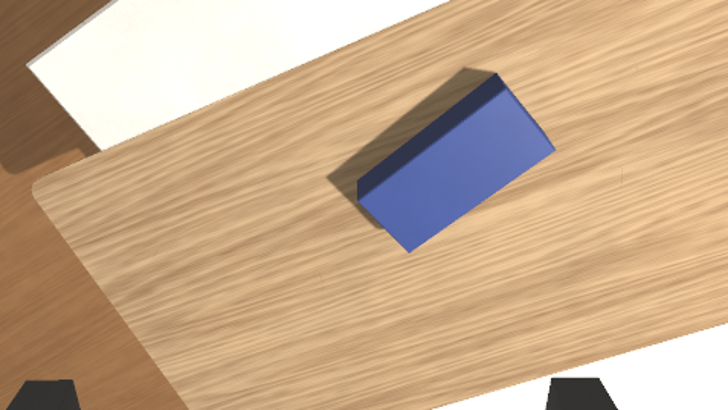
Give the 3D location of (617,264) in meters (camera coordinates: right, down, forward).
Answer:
(0.152, 0.036, 0.404)

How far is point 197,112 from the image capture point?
0.35 m

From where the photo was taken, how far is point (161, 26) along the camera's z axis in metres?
0.33

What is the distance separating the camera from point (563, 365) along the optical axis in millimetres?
441

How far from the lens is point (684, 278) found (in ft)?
1.34

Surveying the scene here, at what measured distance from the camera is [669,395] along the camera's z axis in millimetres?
455

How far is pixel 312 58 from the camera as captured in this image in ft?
1.12

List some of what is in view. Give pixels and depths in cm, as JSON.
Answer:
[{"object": "block", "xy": [454, 165], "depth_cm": 34.3}]

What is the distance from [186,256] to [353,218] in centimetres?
10.6

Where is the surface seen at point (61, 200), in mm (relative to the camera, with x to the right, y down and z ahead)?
(-179, -3, 381)

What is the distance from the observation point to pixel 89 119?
357 mm

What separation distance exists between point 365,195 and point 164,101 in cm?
12.1

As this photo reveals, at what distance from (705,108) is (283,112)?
22.5 centimetres

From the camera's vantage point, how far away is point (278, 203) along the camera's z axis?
38.3 cm
